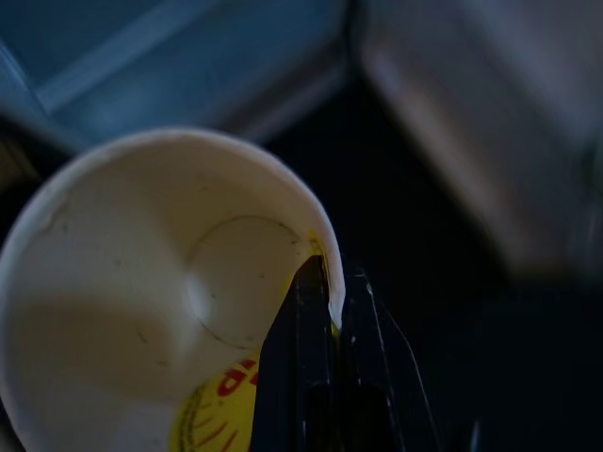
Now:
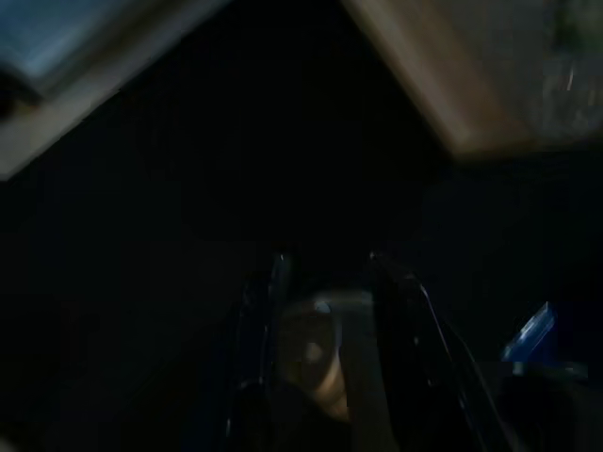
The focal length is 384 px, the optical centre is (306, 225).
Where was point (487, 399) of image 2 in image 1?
on the gripper
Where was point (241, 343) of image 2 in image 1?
on the gripper
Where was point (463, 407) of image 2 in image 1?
on the gripper
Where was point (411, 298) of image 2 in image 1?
on the gripper
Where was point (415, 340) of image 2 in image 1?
on the gripper
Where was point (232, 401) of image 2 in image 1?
on the gripper
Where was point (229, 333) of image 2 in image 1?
on the gripper
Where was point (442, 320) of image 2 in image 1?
on the gripper
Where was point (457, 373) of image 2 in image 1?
on the gripper
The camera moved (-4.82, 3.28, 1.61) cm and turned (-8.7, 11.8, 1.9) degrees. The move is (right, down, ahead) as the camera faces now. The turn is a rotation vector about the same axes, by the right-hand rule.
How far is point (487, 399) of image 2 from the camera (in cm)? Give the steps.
In image 1: it moves with the camera, so can't triangulate
Depth ≈ 6.5 cm
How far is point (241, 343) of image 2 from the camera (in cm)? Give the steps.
In image 1: it moves with the camera, so can't triangulate
Depth ≈ 7.3 cm
